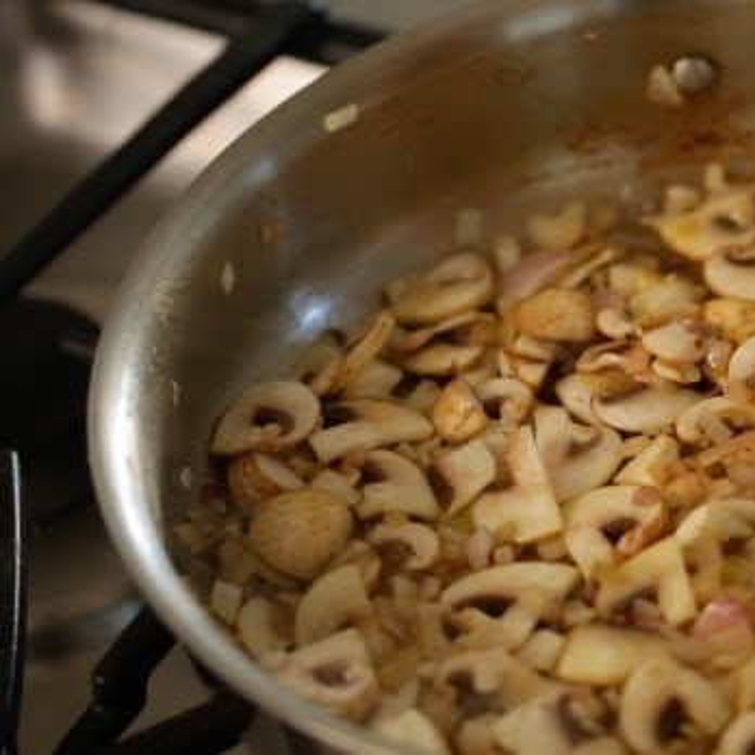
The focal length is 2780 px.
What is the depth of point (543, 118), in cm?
73.2
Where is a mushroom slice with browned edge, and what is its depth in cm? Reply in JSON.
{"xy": [508, 586], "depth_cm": 63.0}
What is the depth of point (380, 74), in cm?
69.5
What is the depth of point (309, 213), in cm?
70.3
